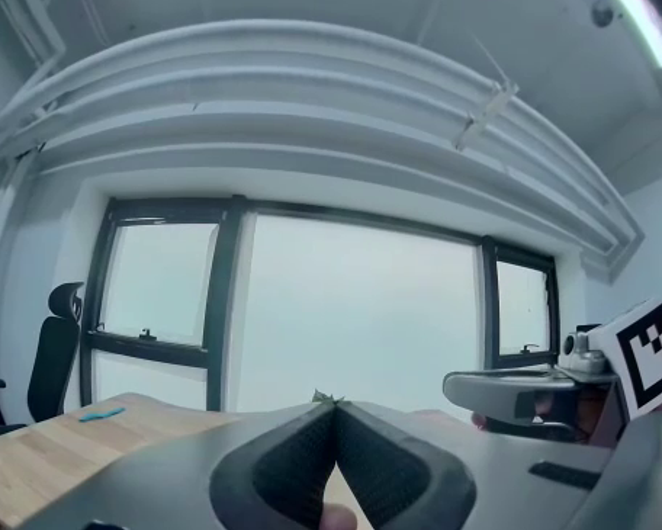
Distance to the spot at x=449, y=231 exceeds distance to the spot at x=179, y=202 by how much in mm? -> 228 mm
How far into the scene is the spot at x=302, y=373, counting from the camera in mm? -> 1061 mm
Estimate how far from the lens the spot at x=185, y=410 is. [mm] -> 609 mm
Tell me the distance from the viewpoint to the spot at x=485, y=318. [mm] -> 1265 mm
